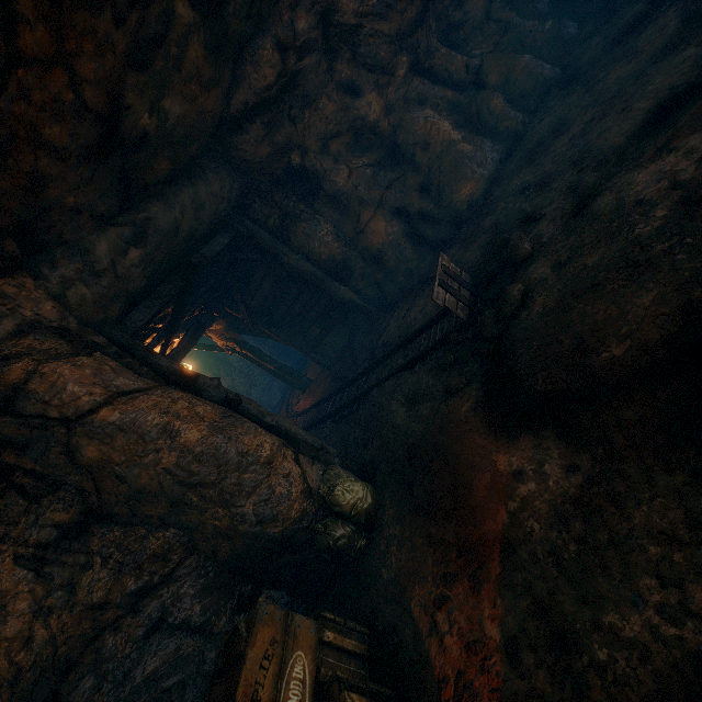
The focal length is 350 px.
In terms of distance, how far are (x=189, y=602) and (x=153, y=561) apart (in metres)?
0.68

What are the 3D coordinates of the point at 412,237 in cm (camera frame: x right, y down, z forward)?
(154, -282, 872)

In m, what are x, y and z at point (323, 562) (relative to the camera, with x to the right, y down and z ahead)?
(-0.36, 2.74, 4.55)

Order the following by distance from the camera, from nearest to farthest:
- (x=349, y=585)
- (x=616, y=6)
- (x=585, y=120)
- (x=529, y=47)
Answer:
(x=349, y=585) → (x=585, y=120) → (x=616, y=6) → (x=529, y=47)

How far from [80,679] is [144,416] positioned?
253 centimetres

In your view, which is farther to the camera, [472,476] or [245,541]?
[245,541]

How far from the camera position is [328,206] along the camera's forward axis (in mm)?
8922

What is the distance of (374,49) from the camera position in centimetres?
732

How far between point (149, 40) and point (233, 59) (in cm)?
241

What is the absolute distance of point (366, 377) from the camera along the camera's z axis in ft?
24.5

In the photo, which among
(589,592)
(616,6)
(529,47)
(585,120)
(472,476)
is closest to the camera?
(589,592)

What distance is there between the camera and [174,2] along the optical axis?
3738mm

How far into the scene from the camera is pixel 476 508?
3045 millimetres

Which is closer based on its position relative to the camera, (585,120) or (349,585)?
(349,585)

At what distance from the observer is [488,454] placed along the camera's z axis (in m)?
3.23

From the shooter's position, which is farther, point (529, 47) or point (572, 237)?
point (529, 47)

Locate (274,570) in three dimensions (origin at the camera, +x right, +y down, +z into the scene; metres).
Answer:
(-1.00, 2.88, 4.60)

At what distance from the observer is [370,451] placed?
5.42m

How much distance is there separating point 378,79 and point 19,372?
28.0 ft

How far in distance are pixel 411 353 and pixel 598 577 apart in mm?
4310

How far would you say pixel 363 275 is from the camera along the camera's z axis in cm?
909

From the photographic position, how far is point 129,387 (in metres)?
4.30

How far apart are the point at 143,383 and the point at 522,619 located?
4543mm
